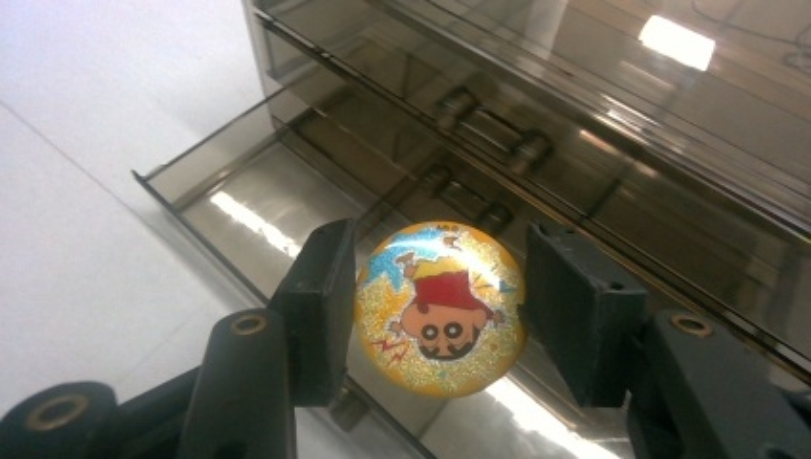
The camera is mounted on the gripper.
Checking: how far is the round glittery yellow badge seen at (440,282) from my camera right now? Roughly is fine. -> 86 mm
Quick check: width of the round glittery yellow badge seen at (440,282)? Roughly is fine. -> 33 mm
